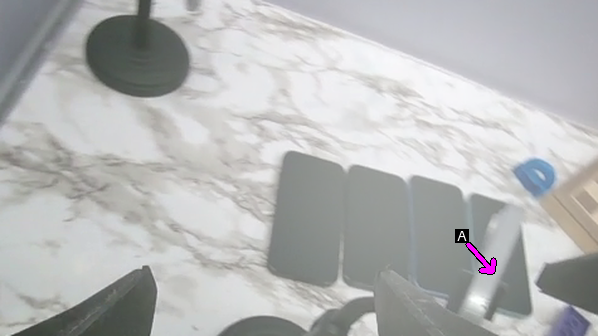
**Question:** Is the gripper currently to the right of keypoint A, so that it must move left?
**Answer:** No.

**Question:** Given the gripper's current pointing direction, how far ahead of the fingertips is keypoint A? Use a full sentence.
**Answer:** Depth-wise, along the approach, keypoint A lies in front of the fingers by 2.4cm.

